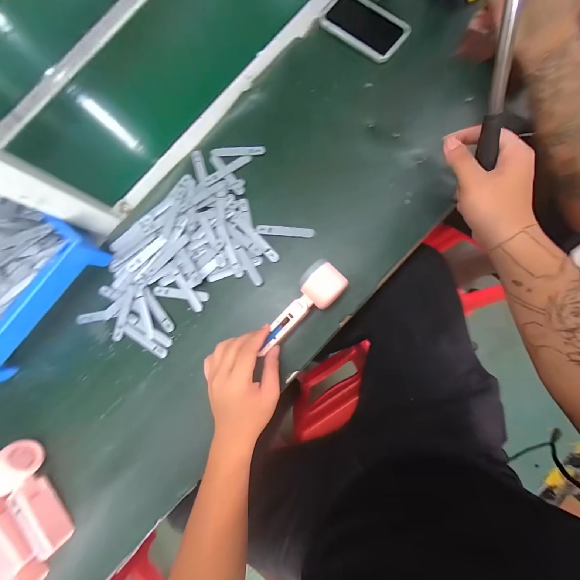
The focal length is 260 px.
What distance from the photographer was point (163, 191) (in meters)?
0.447

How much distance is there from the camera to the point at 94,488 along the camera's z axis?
0.425m

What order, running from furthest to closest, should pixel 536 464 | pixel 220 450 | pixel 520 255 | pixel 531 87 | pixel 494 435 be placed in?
pixel 536 464 → pixel 494 435 → pixel 531 87 → pixel 220 450 → pixel 520 255

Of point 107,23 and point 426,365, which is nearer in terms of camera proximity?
point 426,365

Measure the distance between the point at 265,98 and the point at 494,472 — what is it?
0.689 metres

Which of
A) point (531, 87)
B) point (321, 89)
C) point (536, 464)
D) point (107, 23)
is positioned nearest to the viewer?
point (531, 87)

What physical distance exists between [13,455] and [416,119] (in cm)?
82.4

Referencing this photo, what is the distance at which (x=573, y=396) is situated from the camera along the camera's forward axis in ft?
0.889

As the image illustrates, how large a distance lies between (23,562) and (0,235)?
48.6cm

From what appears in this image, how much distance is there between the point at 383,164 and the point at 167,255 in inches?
15.40

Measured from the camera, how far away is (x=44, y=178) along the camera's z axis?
13.97 inches

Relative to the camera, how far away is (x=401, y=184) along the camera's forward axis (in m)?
0.409

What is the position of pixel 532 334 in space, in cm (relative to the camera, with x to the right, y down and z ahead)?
(27.5, 5.0, 29.0)

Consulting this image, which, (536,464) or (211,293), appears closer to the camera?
(211,293)

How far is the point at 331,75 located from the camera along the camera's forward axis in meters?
0.451

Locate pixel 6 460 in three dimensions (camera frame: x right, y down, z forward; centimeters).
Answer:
(-42.7, 25.7, 38.5)

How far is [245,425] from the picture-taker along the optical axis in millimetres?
320

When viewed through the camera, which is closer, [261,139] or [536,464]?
[261,139]

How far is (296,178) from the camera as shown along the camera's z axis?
0.435 meters

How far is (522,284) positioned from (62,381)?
0.691 metres

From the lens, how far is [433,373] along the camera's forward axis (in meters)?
0.437

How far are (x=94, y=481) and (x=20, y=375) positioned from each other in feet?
0.749

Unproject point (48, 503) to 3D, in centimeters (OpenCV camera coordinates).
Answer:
(-37.1, 32.8, 39.2)
